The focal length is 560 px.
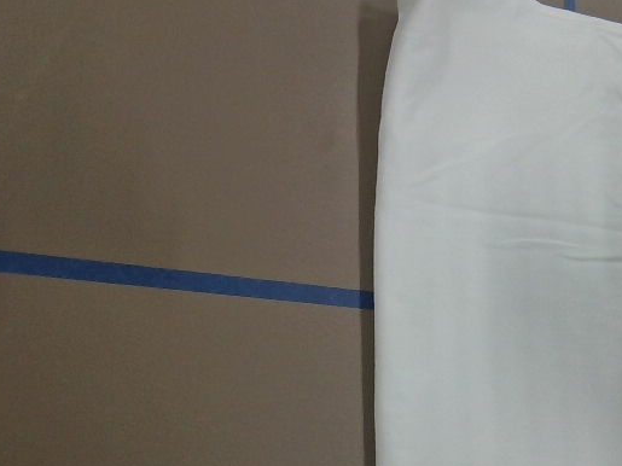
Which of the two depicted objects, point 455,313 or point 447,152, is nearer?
point 455,313

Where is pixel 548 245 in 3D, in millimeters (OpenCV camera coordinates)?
(145, 8, 341)

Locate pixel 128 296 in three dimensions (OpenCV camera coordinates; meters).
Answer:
(-0.087, 0.030, 0.270)

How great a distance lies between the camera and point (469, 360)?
30.7cm

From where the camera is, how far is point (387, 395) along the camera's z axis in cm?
29.0

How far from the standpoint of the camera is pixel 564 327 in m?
0.330

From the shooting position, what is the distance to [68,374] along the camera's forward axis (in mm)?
257

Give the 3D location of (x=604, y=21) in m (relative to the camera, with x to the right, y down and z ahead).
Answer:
(0.209, -0.151, 0.395)

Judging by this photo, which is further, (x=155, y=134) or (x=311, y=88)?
(x=311, y=88)

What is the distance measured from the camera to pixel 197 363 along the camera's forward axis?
0.274m

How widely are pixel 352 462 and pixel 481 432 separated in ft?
0.244

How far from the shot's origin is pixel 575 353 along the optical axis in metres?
0.330

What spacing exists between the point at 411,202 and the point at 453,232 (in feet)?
0.101

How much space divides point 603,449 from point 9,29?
396 millimetres

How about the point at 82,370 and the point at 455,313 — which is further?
the point at 455,313

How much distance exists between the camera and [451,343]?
30.8cm

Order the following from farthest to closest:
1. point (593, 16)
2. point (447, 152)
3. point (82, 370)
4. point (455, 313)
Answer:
point (593, 16) > point (447, 152) > point (455, 313) > point (82, 370)

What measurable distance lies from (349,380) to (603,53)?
288mm

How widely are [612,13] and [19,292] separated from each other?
424 millimetres

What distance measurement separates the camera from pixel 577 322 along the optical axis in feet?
1.097

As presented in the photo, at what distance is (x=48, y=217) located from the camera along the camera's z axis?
10.44 inches

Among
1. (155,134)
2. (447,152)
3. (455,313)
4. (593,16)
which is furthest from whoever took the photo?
(593,16)

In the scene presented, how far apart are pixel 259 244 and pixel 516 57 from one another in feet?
0.704
